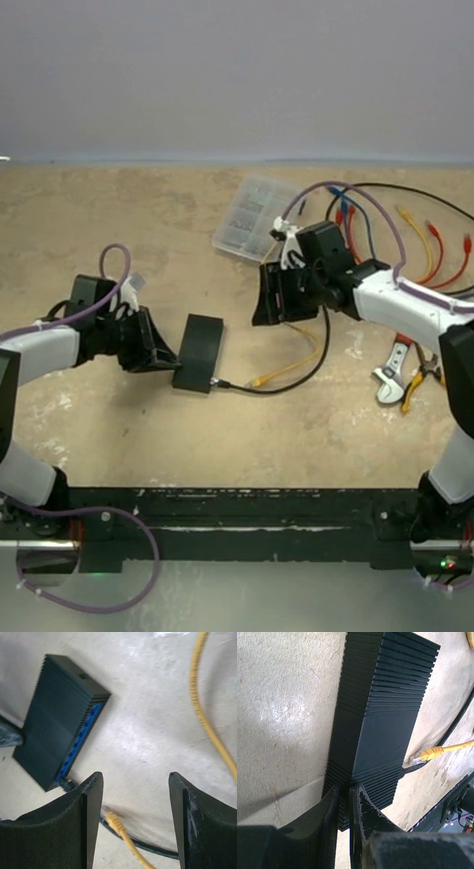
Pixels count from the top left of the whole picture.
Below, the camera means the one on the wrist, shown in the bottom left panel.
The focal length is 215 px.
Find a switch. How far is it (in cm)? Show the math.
Position in the image: (56, 738)
Edge pixels: (28, 710), (85, 739)
Size in pixels = sqrt((85 - 28)^2 + (739 - 710)^2) = 64 px
Real size: about 6.8 cm
Distance from the camera = focal length * real size / size in pixels = 215 * 6.8 / 64 = 22.8 cm
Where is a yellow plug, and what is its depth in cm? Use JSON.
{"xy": [114, 819], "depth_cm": 23.7}
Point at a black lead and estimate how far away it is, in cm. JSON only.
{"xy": [68, 782], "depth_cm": 25.1}
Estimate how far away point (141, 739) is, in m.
0.21
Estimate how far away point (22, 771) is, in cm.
30.9
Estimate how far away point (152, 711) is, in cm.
19.6
